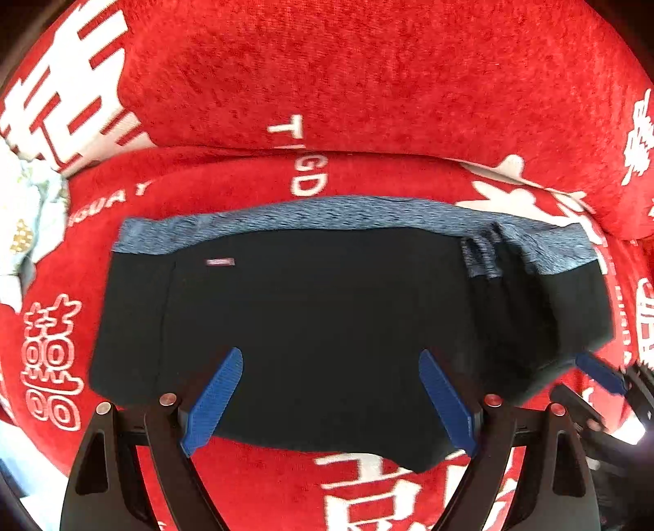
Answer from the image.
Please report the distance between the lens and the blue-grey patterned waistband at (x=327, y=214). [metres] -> Depth: 0.233 m.
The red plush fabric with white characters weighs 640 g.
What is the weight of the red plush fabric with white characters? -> 640 g
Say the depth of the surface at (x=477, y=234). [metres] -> 0.226 m or so.
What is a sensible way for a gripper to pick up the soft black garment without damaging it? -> Pinch an edge gently and lift slowly
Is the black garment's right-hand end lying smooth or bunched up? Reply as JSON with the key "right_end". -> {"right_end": "bunched up"}
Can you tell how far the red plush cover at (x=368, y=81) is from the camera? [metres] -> Its depth is about 0.201 m.
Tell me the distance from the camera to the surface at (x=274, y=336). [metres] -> It's roughly 0.202 m from the lens.
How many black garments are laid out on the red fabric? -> One
